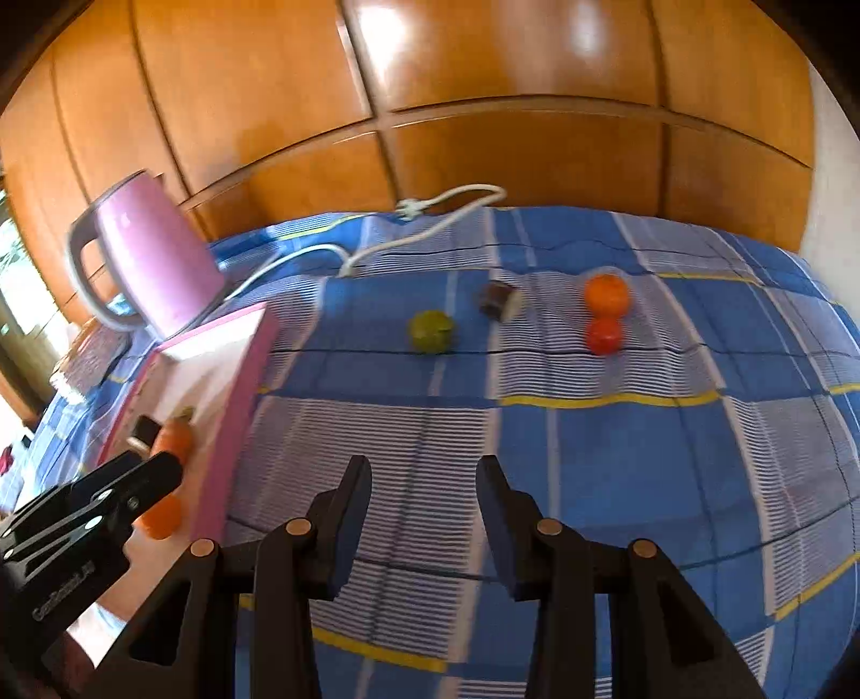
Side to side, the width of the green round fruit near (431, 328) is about 1.2in.
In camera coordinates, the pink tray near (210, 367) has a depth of 11.4in.
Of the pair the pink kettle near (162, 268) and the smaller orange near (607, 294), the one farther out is the pink kettle.
